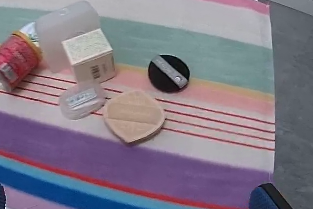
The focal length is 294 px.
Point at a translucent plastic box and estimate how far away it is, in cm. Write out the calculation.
Position in the image: (67, 32)
Edge pixels: (39, 48), (99, 21)
Size in pixels = √((99 − 39)² + (48 − 21)²) = 66 px
Physical size ≈ 8.2 cm
Depth = focal length × physical size ÷ size in pixels = 294 × 8.2 ÷ 66 = 36.5 cm
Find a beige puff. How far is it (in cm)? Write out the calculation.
Position in the image: (133, 117)
Edge pixels: (109, 130), (159, 102)
Size in pixels = √((159 − 109)² + (130 − 102)²) = 57 px
Physical size ≈ 6.5 cm
Depth = focal length × physical size ÷ size in pixels = 294 × 6.5 ÷ 57 = 33.5 cm
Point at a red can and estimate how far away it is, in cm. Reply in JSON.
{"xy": [13, 61], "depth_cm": 34.4}
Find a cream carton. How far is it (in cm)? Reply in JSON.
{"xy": [89, 60], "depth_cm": 33.6}
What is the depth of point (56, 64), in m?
0.380
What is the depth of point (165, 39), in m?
0.415
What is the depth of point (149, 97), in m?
0.344
